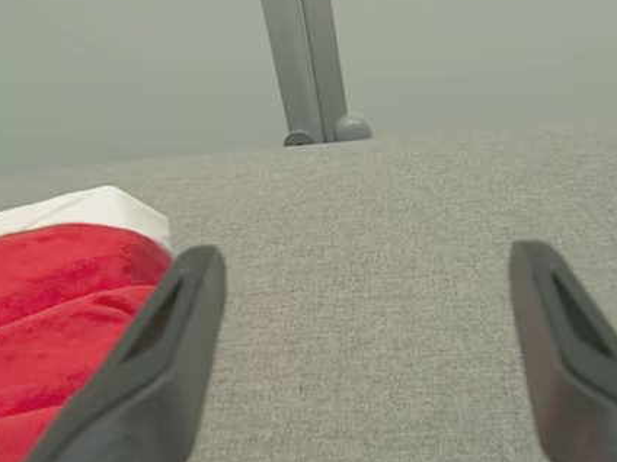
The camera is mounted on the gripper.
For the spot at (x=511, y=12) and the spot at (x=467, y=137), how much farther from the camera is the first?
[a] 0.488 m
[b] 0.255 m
b
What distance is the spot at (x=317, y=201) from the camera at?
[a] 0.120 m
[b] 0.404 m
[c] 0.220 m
b
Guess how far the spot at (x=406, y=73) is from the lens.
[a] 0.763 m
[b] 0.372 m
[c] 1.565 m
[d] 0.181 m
a
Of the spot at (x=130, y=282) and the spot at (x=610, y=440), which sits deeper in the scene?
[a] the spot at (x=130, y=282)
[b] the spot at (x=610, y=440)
a
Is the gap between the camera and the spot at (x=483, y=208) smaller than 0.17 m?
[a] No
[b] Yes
a
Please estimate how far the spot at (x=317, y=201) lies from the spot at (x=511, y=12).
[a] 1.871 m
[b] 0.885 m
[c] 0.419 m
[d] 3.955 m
c
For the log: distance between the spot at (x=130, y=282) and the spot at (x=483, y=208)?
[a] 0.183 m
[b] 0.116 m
a
